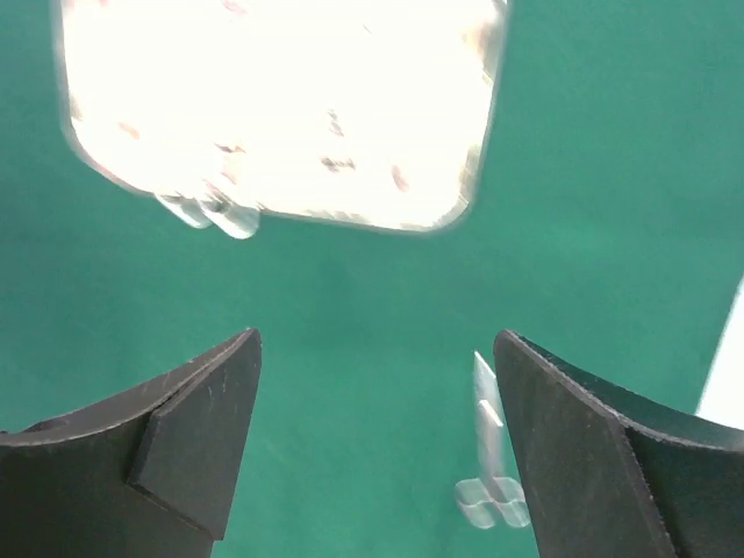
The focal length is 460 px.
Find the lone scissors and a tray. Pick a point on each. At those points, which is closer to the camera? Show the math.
Lone scissors: pixel (488, 453), depth ≈ 33.9 cm
Tray: pixel (291, 70), depth ≈ 27.7 cm
Compare the depths: 27.7 < 33.9
Closer: tray
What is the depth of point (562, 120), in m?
0.272
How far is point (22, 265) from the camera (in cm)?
32.8
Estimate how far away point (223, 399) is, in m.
0.116
